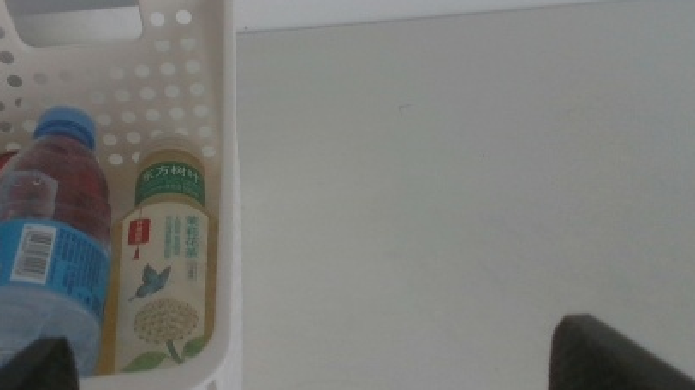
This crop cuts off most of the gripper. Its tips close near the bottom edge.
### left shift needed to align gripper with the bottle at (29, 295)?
yes

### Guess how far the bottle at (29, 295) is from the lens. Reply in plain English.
From where the picture was taken, the bottle at (29, 295) is about 12.5 in away.

